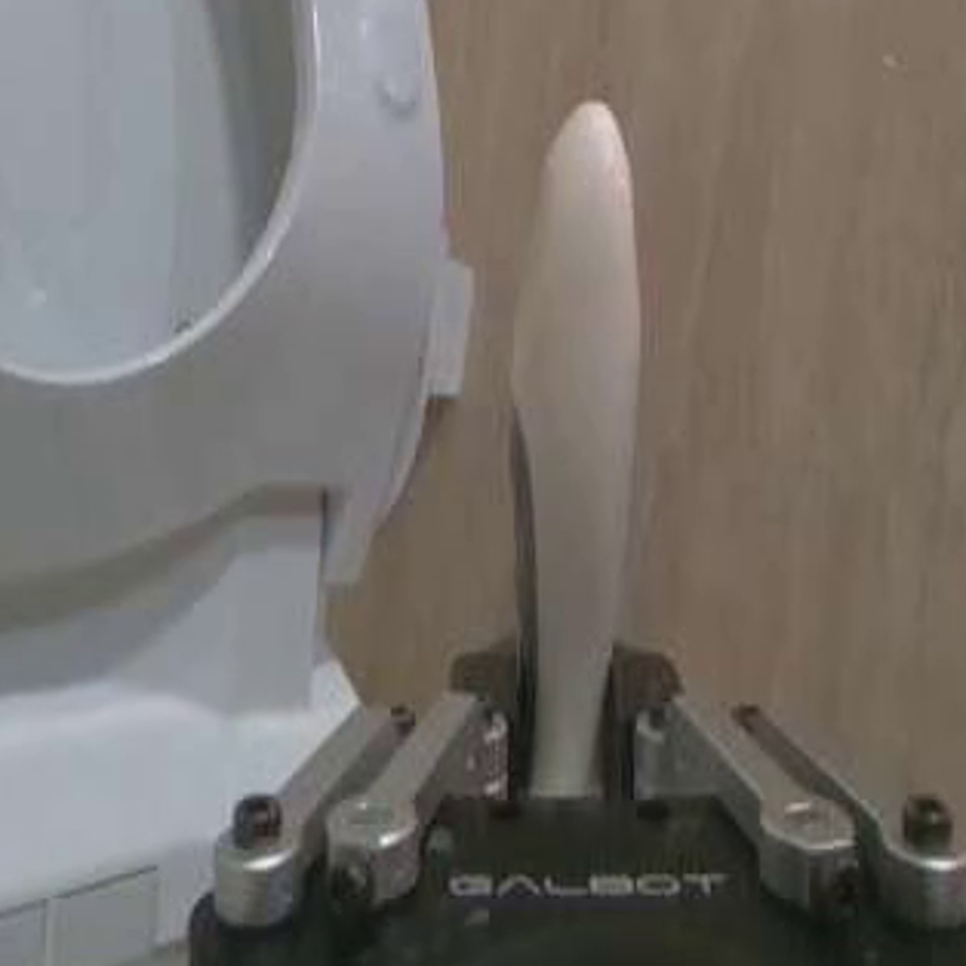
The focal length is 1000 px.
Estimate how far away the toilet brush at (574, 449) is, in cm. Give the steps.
True size ≈ 2.0 cm
Edge pixels: (520, 448), (634, 452)
Size in the image = √((634 − 520)² + (452 − 448)²) = 114 px
Distance from the camera = focal length × true size ÷ size in the image = 1000 × 2.0 ÷ 114 = 17.5 cm
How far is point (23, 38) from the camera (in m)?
0.436
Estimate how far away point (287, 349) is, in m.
0.448
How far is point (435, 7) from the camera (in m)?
0.965
